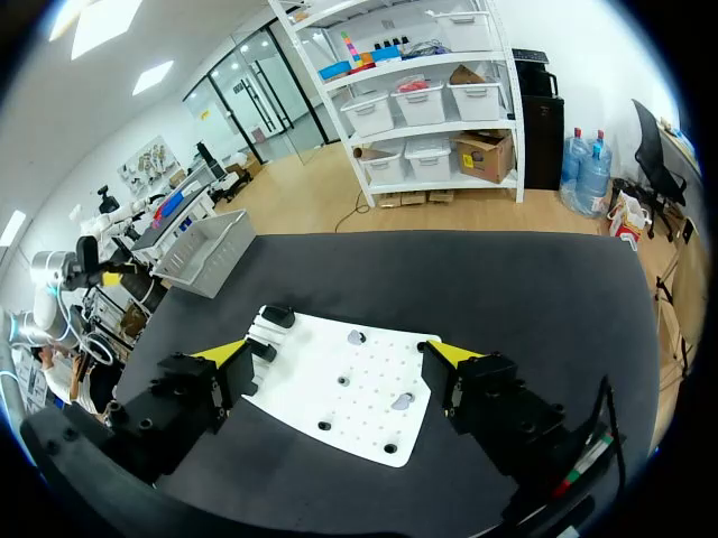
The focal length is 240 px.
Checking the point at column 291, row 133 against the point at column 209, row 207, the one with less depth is the point at column 209, row 207.
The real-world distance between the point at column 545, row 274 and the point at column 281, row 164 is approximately 13 feet.
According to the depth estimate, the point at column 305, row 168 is 10 feet from the camera.
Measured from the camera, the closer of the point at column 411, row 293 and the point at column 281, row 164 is the point at column 411, row 293.
